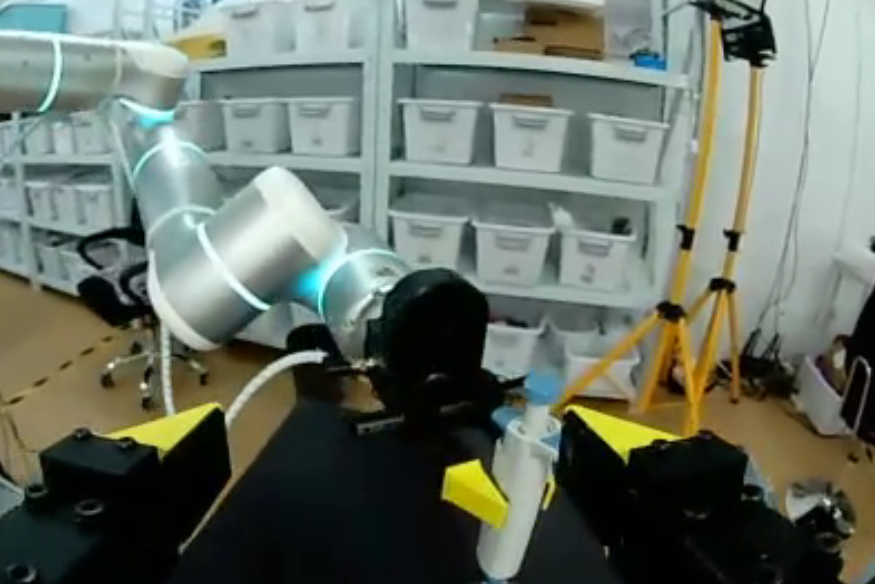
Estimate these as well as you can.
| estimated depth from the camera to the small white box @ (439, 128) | 1.64 metres |
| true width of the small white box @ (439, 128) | 0.25 metres |
